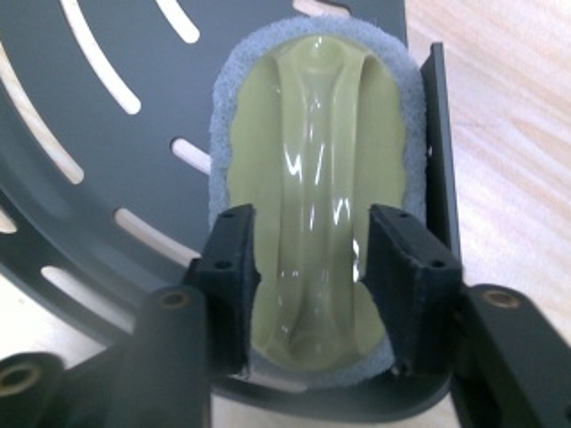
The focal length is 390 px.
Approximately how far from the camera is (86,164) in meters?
0.173

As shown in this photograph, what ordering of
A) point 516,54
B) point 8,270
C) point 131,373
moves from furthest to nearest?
point 516,54 > point 8,270 > point 131,373

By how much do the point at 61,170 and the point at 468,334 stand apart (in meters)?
0.176

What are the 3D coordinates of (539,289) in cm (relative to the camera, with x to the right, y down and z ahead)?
(10.6, 3.2, 16.3)

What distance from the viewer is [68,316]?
13.4cm

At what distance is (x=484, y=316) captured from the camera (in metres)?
0.065

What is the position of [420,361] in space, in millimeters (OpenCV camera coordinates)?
(27, 29, 77)

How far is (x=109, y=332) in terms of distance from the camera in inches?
5.51

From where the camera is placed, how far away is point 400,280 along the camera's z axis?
0.081 m

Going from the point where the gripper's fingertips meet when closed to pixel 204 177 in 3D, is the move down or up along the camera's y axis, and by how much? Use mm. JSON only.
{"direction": "up", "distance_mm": 23}

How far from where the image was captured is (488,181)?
16.3 centimetres

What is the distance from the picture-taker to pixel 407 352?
0.256 ft

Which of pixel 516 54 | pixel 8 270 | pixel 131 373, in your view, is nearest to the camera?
pixel 131 373

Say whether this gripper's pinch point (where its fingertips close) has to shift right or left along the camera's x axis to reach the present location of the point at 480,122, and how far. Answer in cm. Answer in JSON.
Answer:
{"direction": "right", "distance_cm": 7.5}

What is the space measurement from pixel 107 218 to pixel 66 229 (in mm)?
19

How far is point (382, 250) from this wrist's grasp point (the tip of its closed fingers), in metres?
0.027

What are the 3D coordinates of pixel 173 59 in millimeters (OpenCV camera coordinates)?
(-49, -68, 170)

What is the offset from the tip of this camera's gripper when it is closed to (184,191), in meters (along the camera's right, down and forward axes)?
(-0.051, -0.016, 0.058)

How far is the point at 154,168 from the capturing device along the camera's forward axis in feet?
0.563

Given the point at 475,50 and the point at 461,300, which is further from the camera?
the point at 475,50

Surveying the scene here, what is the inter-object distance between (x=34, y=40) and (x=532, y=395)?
218 mm

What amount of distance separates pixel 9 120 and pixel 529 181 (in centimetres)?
23.1

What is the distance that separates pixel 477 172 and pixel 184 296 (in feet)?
0.456

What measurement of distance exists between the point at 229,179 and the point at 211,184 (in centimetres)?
1.5

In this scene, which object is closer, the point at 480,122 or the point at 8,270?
the point at 8,270

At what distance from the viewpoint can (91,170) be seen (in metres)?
0.173

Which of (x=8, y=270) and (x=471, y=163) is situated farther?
(x=471, y=163)
